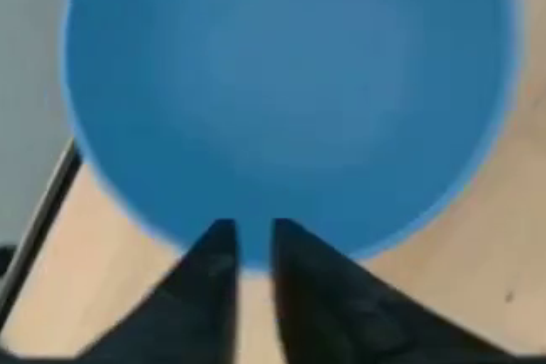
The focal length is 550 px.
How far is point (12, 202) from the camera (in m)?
1.416
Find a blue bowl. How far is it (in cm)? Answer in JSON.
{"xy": [291, 44], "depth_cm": 23.8}
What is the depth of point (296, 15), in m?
0.237
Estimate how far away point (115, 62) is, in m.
0.222
